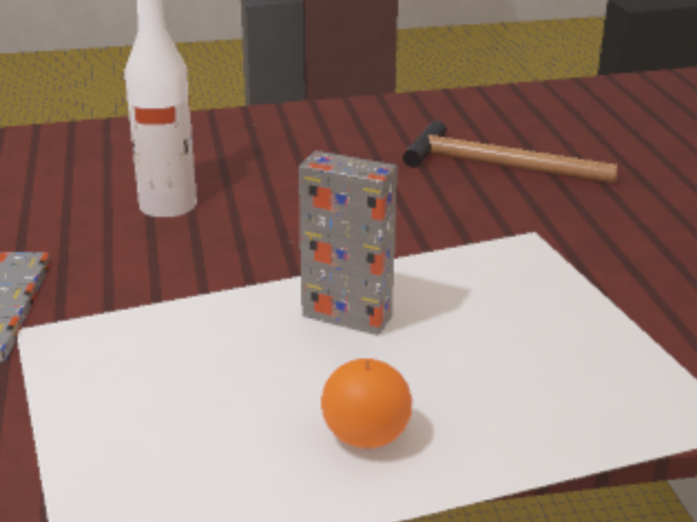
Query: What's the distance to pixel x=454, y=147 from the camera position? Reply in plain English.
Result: Looking through the camera, pixel x=454, y=147 is about 5 ft away.
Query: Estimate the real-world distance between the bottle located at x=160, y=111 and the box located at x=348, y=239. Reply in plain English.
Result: The segment joining the bottle located at x=160, y=111 and the box located at x=348, y=239 has a length of 1 ft.
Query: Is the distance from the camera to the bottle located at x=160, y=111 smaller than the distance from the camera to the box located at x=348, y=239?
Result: Nope.
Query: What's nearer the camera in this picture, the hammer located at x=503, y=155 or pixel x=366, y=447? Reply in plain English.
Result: Between the hammer located at x=503, y=155 and pixel x=366, y=447, the lens is nearest to pixel x=366, y=447.
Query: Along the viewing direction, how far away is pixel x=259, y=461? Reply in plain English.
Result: Pixel x=259, y=461 appears at a camera distance of 3 ft.
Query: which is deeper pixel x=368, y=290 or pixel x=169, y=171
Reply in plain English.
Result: Comparing pixel x=169, y=171 and pixel x=368, y=290, the more distant object is pixel x=169, y=171.
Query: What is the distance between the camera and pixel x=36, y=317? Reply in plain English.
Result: The camera sees pixel x=36, y=317 at a depth of 4 ft.
